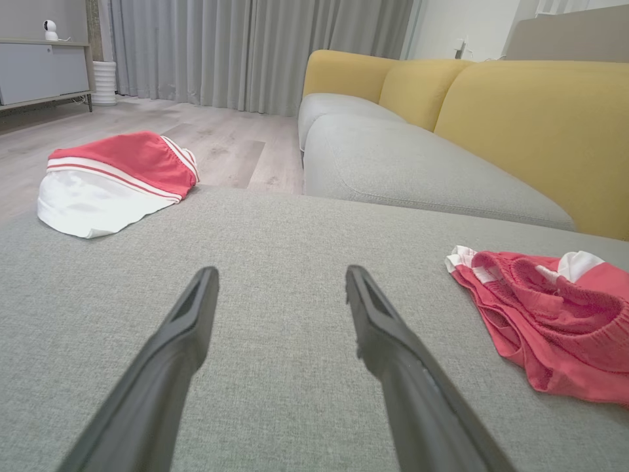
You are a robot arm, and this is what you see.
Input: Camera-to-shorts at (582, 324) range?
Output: The distance from the camera to the shorts at (582, 324) is 238 mm.
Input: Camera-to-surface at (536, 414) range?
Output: The distance from the camera to the surface at (536, 414) is 211 mm.
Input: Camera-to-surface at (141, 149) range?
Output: The distance from the camera to the surface at (141, 149) is 396 mm.
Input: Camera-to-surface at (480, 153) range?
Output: The distance from the camera to the surface at (480, 153) is 1245 mm.
